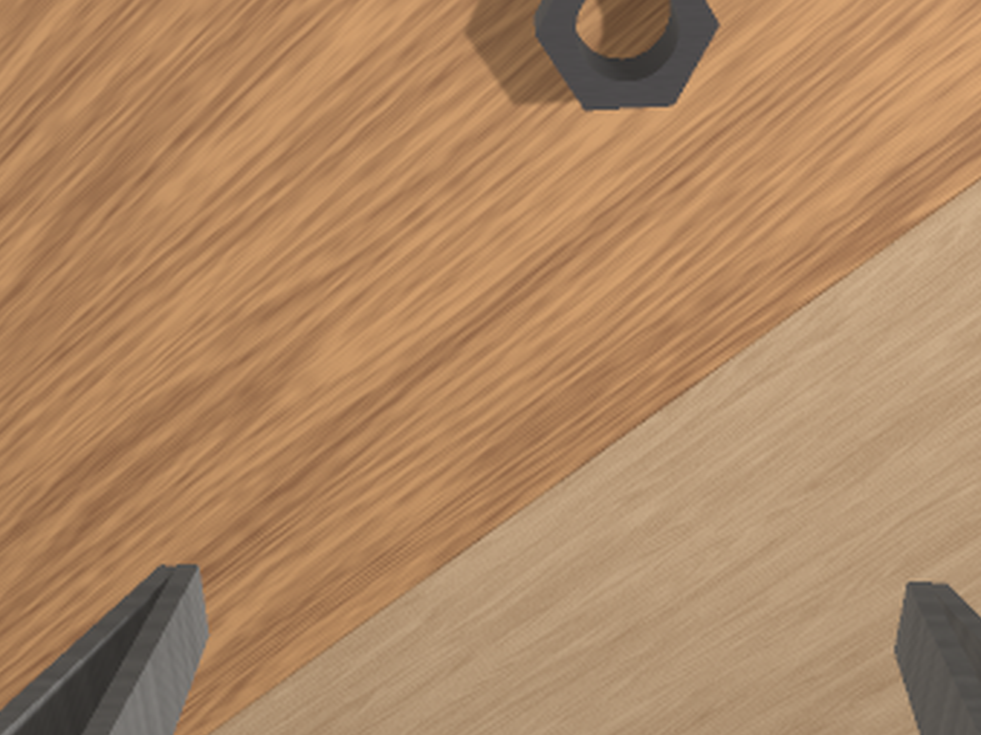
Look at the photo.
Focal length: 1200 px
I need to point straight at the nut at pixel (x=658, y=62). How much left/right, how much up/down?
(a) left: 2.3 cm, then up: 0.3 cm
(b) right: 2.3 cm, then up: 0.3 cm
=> (b) right: 2.3 cm, then up: 0.3 cm
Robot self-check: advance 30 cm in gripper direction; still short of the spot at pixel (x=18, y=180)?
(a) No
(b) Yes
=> (a) No
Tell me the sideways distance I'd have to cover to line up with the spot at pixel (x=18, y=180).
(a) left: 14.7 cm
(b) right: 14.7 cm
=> (a) left: 14.7 cm
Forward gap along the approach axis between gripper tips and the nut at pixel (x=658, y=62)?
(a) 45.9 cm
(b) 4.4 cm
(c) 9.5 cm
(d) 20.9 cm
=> (d) 20.9 cm
